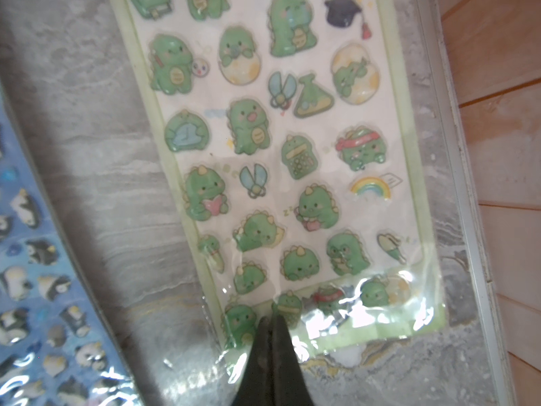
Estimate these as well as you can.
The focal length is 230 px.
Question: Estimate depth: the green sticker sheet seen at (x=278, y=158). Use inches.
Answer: 3.6

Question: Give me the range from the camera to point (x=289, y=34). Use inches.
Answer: 3.5

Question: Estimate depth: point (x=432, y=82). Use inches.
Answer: 3.8

